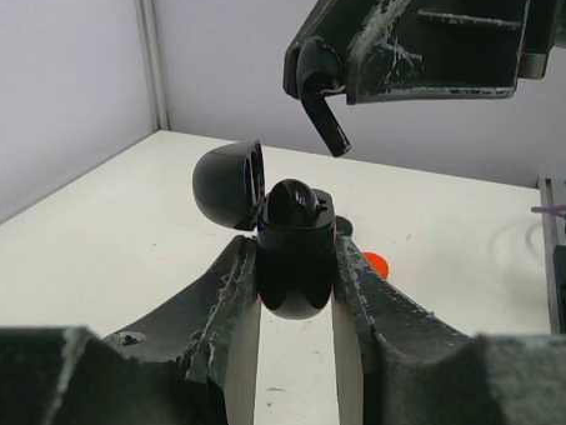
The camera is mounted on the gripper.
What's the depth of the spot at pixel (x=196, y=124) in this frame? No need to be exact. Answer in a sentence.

From where the picture was taken, the spot at pixel (x=196, y=124) is about 1001 mm away.

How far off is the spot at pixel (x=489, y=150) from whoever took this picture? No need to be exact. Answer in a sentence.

The range from the camera to the spot at pixel (x=489, y=150) is 799 mm.

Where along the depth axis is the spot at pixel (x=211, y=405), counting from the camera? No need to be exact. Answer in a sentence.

From the viewpoint of this photo, the spot at pixel (x=211, y=405) is 69 mm away.

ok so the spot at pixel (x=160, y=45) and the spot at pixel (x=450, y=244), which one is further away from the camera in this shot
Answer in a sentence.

Of the spot at pixel (x=160, y=45) and the spot at pixel (x=450, y=244), the more remote from the camera is the spot at pixel (x=160, y=45).

